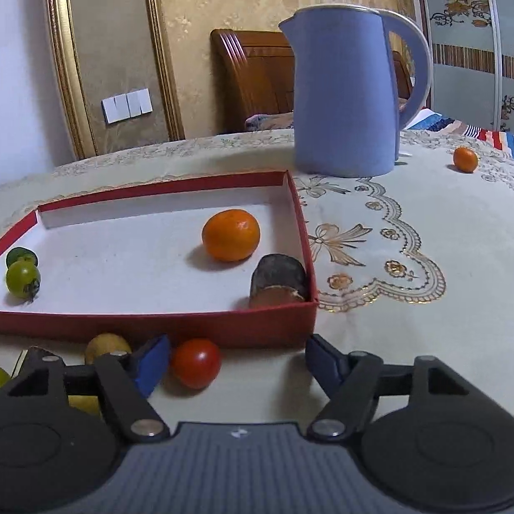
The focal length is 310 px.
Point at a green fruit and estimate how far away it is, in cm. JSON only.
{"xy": [23, 278], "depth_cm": 22.1}
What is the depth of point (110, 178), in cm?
49.2
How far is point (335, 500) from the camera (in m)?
0.037
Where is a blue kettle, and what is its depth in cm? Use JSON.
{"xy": [349, 119], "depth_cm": 33.5}
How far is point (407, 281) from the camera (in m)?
0.196
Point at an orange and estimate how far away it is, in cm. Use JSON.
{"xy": [231, 235], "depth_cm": 22.3}
